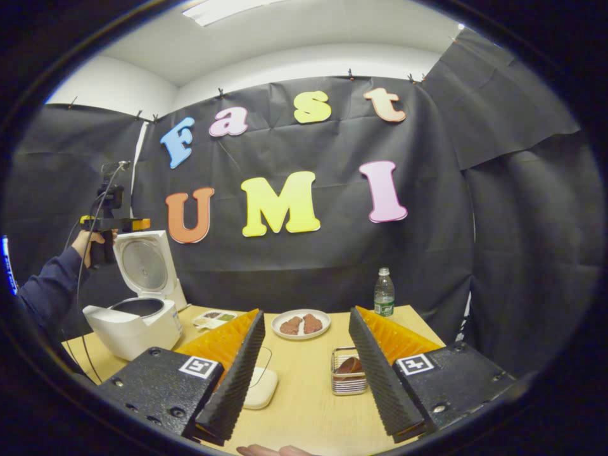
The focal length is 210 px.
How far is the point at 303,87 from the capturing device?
0.898m

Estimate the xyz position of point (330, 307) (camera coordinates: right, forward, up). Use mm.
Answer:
(121, 839, -402)

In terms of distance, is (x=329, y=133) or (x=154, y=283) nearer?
(x=154, y=283)

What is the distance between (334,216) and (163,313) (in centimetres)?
76.3

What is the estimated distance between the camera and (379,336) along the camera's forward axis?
0.100 metres

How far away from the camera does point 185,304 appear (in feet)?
2.616

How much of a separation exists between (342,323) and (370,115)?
1087 mm

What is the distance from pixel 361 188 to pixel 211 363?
0.886 m

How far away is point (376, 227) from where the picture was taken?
2.731 feet

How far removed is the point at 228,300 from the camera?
35.07 inches

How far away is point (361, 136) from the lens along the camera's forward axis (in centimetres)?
86.3

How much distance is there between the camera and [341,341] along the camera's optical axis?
1.659ft

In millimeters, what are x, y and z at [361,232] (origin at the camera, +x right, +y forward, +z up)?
(244, 841, -19)

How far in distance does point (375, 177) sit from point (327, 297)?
64.0 cm

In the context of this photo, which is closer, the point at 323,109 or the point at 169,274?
the point at 169,274

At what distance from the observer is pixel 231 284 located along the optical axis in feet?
2.934

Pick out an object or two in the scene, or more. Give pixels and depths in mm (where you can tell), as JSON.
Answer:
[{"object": "wooden table", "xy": [302, 412]}, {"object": "white rice cooker", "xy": [133, 326]}, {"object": "sleeve", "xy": [45, 294]}, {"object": "lidded rice container", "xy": [262, 386]}, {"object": "small divided dish", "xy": [215, 317], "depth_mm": 685}, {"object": "water bottle", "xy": [383, 292]}]
